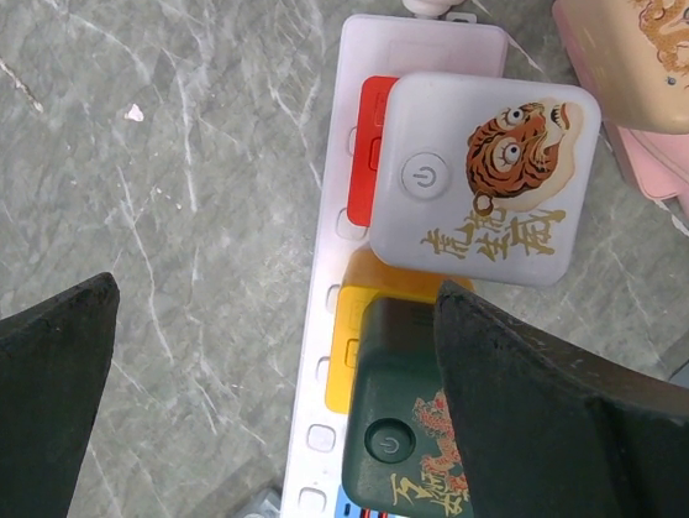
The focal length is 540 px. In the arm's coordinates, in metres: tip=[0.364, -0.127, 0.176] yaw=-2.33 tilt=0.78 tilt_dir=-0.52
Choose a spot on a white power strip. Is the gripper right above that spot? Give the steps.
White power strip: at (395, 47)
Going straight down, the gripper lands at: (344, 225)
Offset right in the image ≈ 0.024 m
Offset up in the image ≈ 0.087 m
Image right, in the arm's axes = (cos(yaw), sin(yaw)) = (cos(-2.33), sin(-2.33)) = (-0.688, -0.725)
Image up, in the arm's axes = (-sin(yaw), cos(yaw)) = (0.725, -0.688)
Move = offset right × image right + offset up × image up = 0.024 × (-0.688, -0.725) + 0.087 × (0.725, -0.688) = (0.047, -0.077) m
Target = tip + move = (0.364, -0.127) + (0.047, -0.077) = (0.411, -0.204) m
Length of the move = √(0.047² + (-0.077)²) = 0.090 m
Lined up (within 0.02 m)? 0.090 ≥ 0.02, so no
